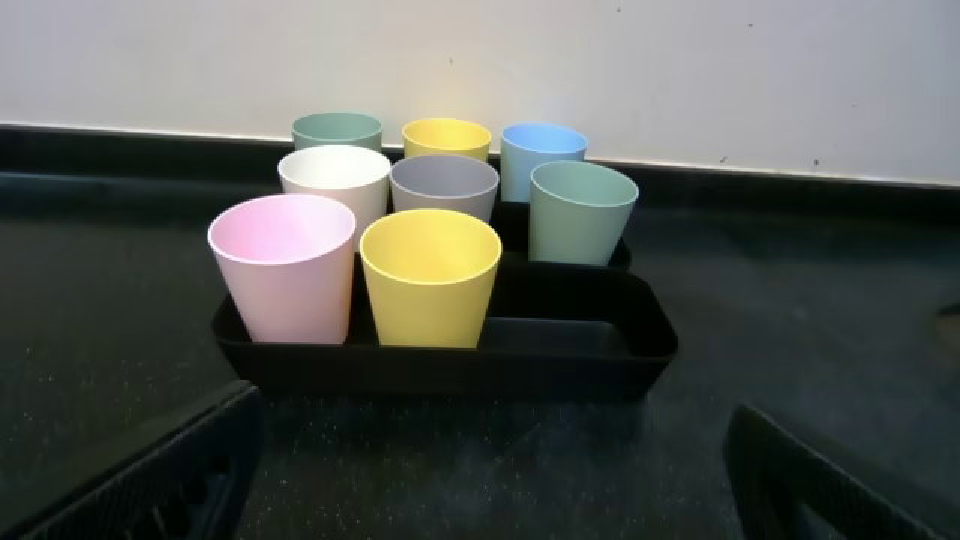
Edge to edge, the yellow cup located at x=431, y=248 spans 68 millimeters.
